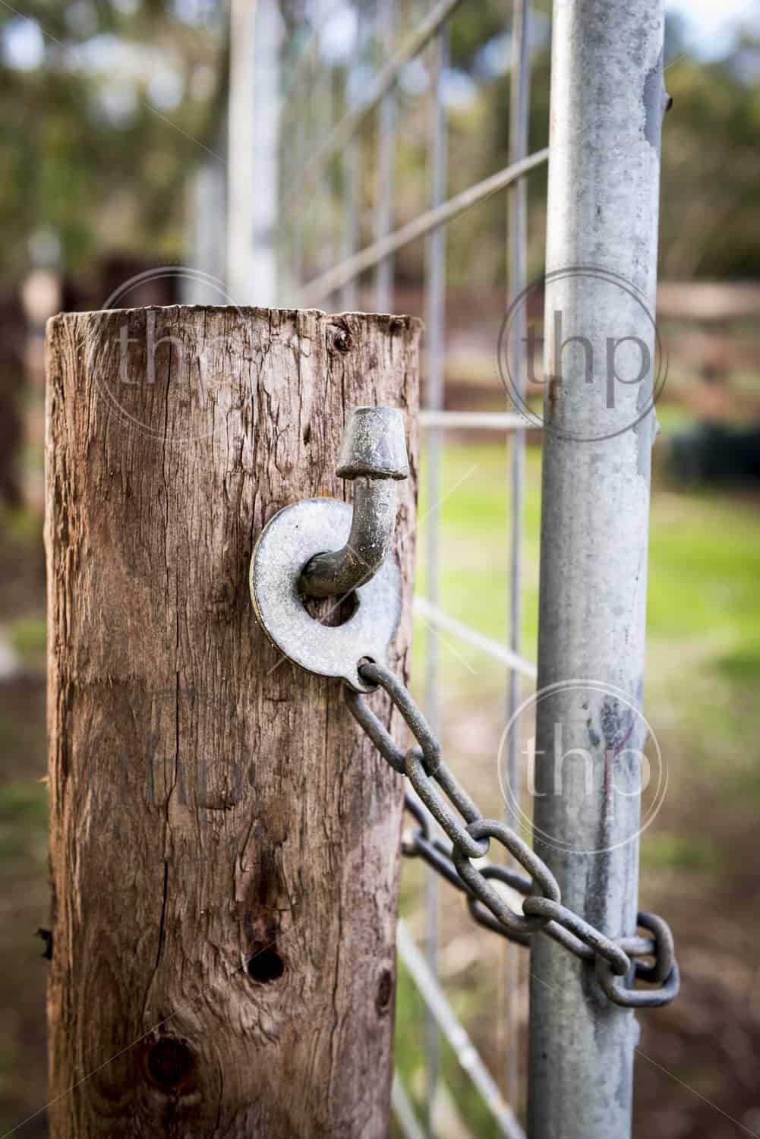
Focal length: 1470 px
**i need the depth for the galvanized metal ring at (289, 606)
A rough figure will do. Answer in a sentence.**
The depth of the galvanized metal ring at (289, 606) is 21 inches.

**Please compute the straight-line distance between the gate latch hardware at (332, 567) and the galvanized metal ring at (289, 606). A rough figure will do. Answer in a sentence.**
The gate latch hardware at (332, 567) and the galvanized metal ring at (289, 606) sit about 1 inch from each other.

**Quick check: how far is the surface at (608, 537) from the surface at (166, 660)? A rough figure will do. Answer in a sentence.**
The surface at (166, 660) lies at a distance from the surface at (608, 537) of about 7 inches.

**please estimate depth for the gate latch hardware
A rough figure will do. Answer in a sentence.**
Along the camera's viewing axis, the gate latch hardware is 21 inches out.

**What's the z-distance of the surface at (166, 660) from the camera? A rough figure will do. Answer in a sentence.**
Along the camera's viewing axis, the surface at (166, 660) is 21 inches out.

